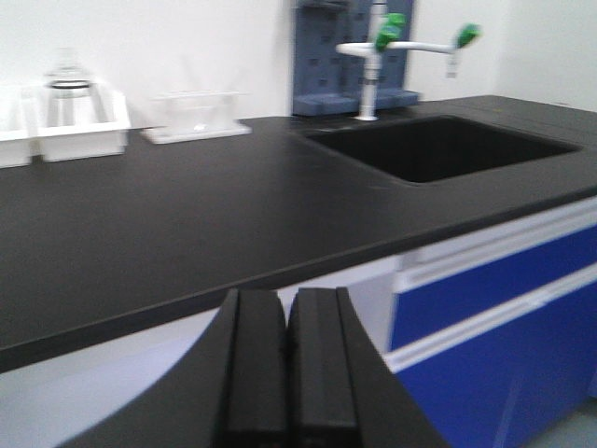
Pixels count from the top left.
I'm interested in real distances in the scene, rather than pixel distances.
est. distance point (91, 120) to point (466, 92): 48.6in
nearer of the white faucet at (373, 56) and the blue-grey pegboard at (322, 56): The white faucet
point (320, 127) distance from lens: 44.3in
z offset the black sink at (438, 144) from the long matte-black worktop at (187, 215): 26.4in
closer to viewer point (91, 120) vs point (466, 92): Point (91, 120)
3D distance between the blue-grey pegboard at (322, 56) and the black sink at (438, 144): 15.9in
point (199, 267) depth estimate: 19.6in
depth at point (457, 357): 30.9in
